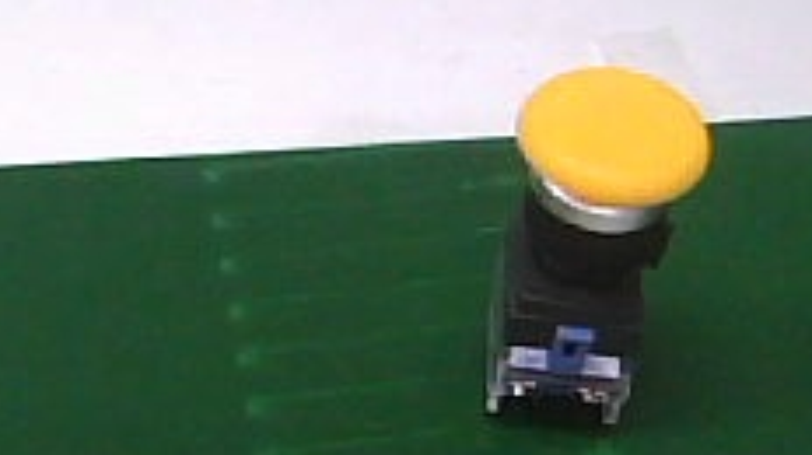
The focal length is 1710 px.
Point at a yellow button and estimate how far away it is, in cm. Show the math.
Position in the image: (607, 134)
Edge pixels: (519, 136), (708, 136)
Apparent size = 708 - 519 = 189 px
Actual size ≈ 3.7 cm
Depth = focal length * actual size / apparent size = 1710 * 3.7 / 189 = 33.5 cm
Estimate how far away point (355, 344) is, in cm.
39.1
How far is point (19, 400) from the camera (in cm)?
37.4
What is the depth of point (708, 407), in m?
0.39
